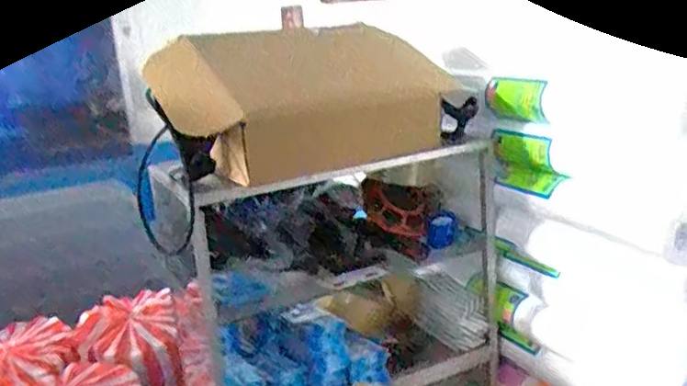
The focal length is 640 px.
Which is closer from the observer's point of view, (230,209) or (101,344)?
(230,209)

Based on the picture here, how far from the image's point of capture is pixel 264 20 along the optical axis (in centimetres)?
171.8

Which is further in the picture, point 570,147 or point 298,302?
point 298,302

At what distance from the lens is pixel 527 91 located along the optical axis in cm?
78.9

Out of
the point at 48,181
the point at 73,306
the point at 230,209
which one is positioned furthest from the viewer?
the point at 73,306

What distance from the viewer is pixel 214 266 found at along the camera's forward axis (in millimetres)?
723

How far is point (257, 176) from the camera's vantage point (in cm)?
71.9

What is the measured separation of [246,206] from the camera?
28.69 inches

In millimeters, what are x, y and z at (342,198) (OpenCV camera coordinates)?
(-2, 7, 838)

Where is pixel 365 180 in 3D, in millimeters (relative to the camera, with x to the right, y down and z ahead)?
(29, -17, 854)

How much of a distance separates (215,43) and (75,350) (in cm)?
98.0

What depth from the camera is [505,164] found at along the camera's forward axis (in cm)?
84.1

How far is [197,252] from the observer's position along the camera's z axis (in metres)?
0.69

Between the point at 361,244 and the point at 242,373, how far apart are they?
0.766ft

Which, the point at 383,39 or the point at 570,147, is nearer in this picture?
the point at 570,147

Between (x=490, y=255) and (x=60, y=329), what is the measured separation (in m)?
1.05

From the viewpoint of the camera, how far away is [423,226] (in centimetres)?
91.8

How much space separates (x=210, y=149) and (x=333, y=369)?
1.058 ft

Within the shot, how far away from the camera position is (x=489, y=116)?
0.83m

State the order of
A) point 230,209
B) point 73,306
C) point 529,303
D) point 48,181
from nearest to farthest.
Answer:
point 230,209
point 529,303
point 48,181
point 73,306

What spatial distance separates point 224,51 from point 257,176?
15.4 cm

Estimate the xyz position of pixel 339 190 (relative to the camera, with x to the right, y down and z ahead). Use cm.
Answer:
(-0.5, -0.3, 83.1)

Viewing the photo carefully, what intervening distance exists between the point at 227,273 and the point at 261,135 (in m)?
0.17
